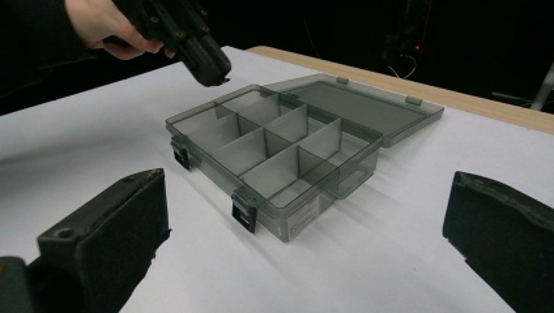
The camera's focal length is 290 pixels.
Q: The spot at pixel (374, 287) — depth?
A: 0.187 metres
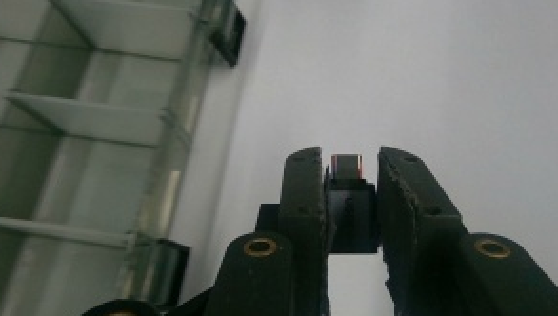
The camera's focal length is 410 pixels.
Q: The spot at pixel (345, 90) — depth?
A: 0.211 metres
